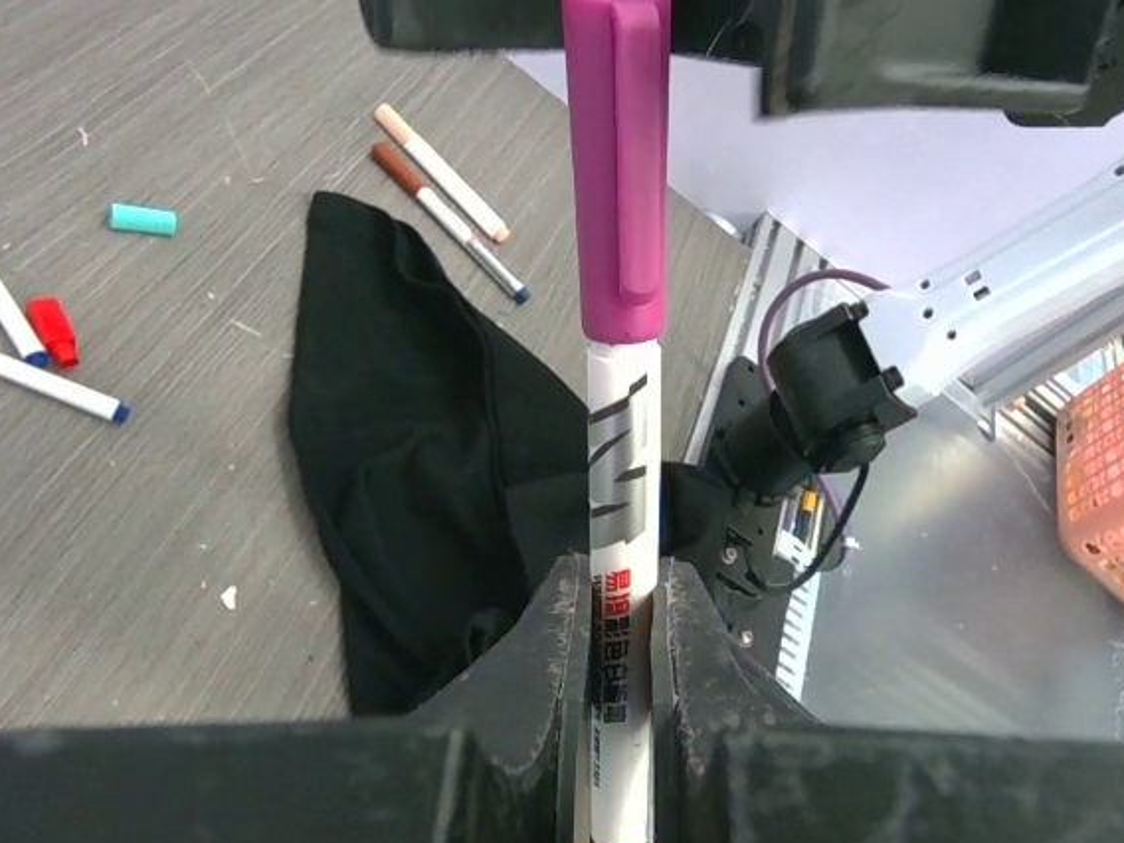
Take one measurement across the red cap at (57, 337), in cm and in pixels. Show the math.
Actual span ≈ 3.6 cm
Opposite edges: (37, 297), (71, 364)
Span in pixels = √((71 - 37)² + (364 - 297)²) = 75 px
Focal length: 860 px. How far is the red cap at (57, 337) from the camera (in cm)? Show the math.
Distance = focal length × actual span / span in pixels = 860 × 3.6 / 75 = 41.3 cm
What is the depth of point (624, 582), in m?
0.119
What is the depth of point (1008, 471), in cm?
82.8
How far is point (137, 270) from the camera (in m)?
0.437
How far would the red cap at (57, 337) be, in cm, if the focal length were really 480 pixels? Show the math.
Distance = focal length × actual span / span in pixels = 480 × 3.6 / 75 = 23.0 cm
